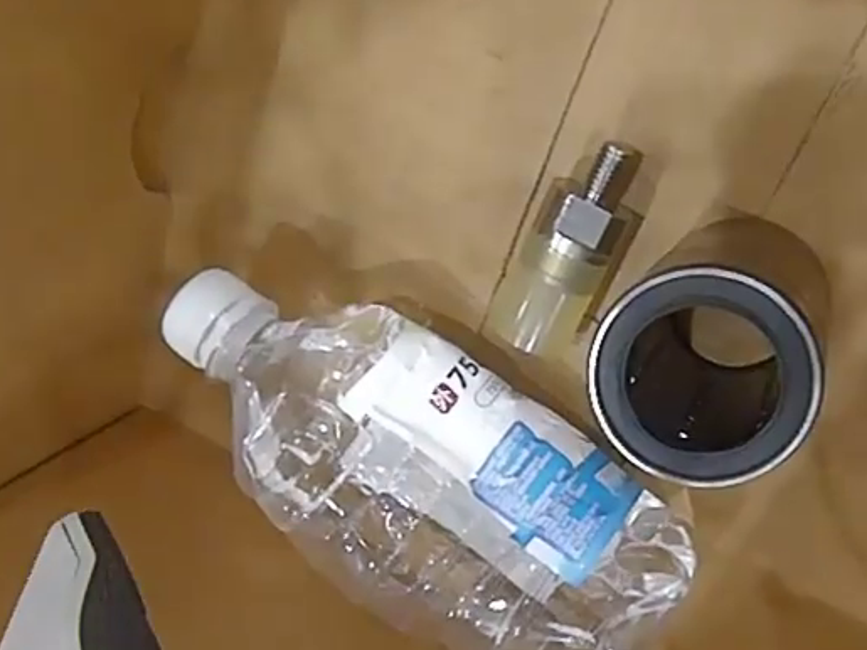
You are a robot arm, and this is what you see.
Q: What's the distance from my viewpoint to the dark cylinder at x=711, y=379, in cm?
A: The dark cylinder at x=711, y=379 sits about 21.2 centimetres away.
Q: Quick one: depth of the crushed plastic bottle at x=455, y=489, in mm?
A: 248 millimetres.
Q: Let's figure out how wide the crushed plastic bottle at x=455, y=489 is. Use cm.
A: I'd put it at 8.3 centimetres.
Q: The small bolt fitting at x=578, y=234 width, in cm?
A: That'd be about 2.8 centimetres.
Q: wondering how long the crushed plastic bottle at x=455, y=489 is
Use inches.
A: Roughly 7.3 inches.
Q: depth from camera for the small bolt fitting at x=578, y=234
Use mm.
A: 226 millimetres from the camera.
